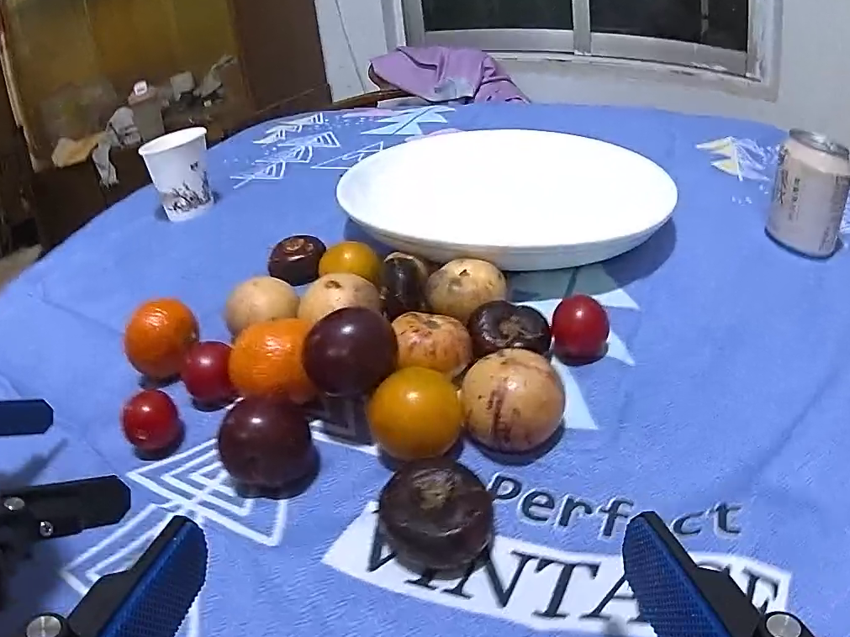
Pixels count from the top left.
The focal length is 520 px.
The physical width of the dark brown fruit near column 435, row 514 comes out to 4 centimetres.
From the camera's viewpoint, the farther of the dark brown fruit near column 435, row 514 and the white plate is the white plate.
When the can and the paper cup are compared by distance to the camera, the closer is the can.
